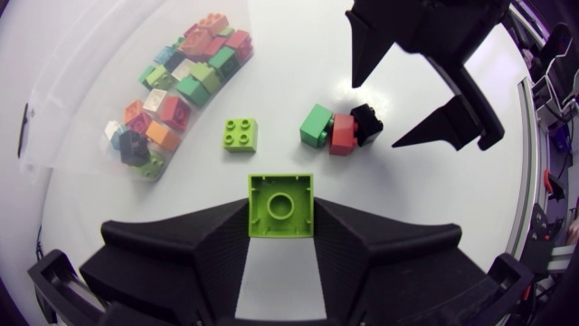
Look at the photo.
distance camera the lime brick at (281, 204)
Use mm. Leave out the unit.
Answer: 107
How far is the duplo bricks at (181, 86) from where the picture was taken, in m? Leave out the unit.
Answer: 0.18
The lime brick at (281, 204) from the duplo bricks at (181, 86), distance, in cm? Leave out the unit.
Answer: 16
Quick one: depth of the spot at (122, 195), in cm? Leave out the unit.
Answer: 23
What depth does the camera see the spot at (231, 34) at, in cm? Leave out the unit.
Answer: 20
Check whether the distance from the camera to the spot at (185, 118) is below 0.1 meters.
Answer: Nope
